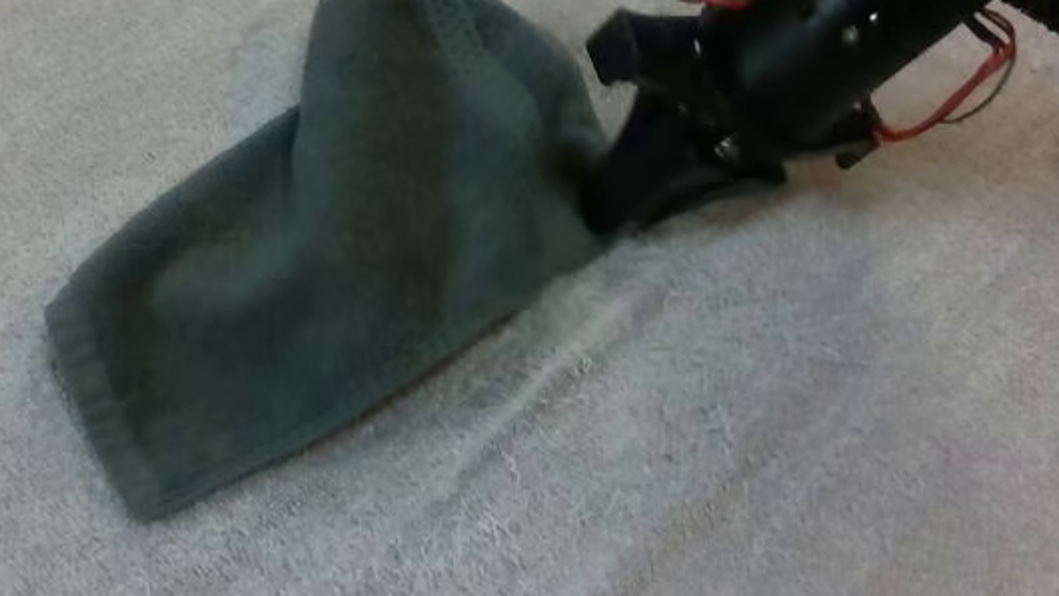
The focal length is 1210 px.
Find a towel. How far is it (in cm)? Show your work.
Location: (336, 255)
Opposite edges: (132, 510), (530, 25)
Size in pixels = √((530 − 132)² + (510 − 25)²) = 627 px
Physical size ≈ 24.2 cm
Distance = focal length × physical size ÷ size in pixels = 1210 × 24.2 ÷ 627 = 46.7 cm
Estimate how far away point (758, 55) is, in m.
0.403
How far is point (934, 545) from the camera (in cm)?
44.4
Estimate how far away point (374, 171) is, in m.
0.449
